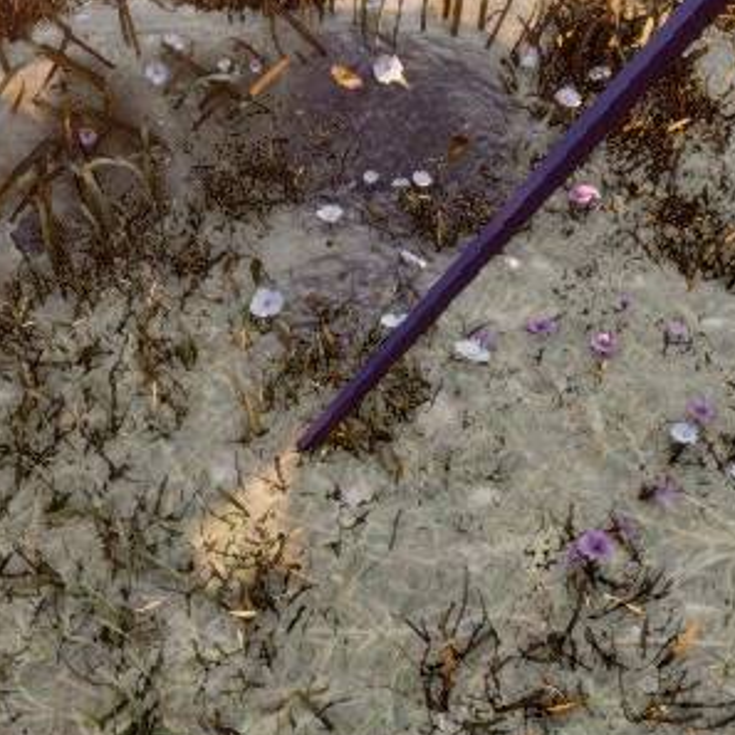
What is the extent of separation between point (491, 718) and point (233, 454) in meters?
2.39

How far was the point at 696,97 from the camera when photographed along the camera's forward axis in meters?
7.87

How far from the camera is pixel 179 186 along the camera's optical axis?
7.87m

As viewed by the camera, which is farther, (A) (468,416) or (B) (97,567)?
(A) (468,416)

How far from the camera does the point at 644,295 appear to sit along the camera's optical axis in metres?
6.40

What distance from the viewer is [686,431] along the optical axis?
16.3 feet

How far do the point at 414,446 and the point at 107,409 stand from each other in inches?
81.7

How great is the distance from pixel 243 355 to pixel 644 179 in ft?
13.0

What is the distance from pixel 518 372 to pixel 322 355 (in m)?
1.50

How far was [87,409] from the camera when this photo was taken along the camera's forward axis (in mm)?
5644

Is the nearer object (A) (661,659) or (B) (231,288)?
(A) (661,659)

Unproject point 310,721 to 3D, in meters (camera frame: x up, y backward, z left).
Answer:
(-1.77, -4.11, 0.27)

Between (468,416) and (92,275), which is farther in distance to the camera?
(92,275)

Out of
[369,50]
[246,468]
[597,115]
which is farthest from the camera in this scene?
[369,50]

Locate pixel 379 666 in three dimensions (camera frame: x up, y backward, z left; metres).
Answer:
(-1.57, -4.29, -0.08)

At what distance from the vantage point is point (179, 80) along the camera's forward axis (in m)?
8.14

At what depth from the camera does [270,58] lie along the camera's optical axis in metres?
8.28

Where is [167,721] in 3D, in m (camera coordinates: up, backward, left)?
(-1.78, -4.17, 1.00)

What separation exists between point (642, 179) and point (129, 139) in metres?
5.04

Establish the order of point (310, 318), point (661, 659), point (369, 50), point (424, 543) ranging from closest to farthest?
point (661, 659)
point (424, 543)
point (310, 318)
point (369, 50)

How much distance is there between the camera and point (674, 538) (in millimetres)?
4711

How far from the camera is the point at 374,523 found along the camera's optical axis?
16.3 feet

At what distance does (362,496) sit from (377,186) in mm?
3818
